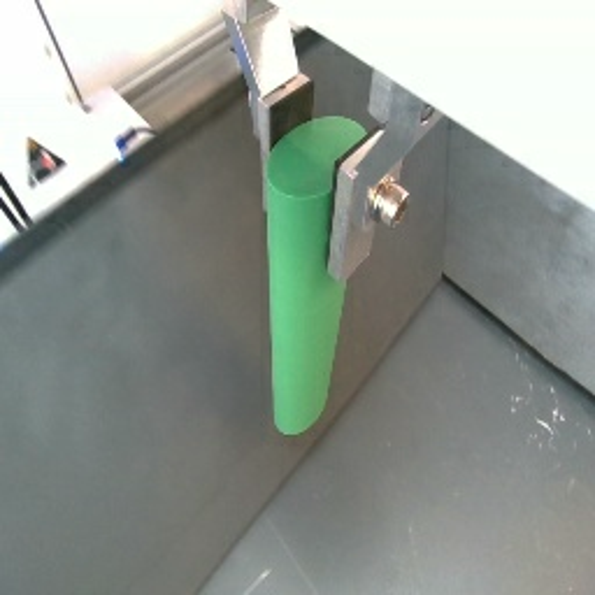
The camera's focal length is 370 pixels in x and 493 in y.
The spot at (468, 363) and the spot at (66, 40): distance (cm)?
73.7 centimetres

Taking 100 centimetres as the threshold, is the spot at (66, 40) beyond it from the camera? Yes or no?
No

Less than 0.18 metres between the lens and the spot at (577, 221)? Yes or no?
No

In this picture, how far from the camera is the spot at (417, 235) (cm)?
35.9 centimetres

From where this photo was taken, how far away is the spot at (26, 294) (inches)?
8.5 inches

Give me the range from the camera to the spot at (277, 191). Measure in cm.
12.7 centimetres

